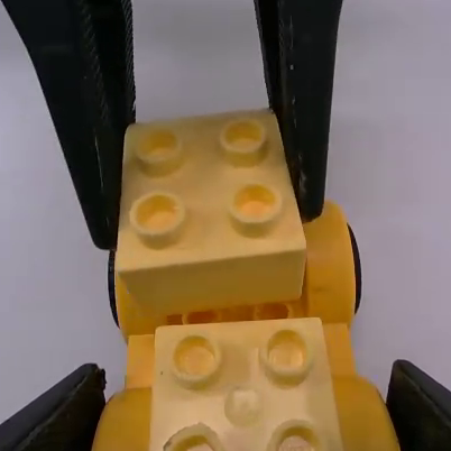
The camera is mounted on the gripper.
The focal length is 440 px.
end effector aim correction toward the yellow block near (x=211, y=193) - Left 1 centimeter, up 4 centimeters.
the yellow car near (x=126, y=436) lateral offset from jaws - Left 2 centimeters.
